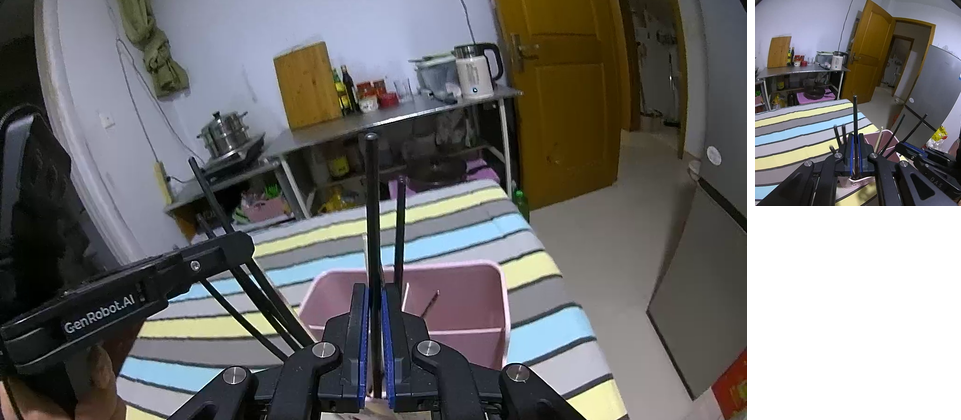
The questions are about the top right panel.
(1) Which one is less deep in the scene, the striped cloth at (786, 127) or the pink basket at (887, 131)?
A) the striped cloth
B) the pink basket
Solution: B
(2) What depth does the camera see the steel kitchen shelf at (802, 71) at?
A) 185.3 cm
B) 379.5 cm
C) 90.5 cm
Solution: C
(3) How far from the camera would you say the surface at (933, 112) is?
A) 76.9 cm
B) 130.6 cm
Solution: A
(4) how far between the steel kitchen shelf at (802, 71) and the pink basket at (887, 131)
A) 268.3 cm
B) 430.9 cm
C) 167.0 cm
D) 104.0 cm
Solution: D
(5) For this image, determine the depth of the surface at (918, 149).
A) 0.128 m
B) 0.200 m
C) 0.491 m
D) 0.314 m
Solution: A
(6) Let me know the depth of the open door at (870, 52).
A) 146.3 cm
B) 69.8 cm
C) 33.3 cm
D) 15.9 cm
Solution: A
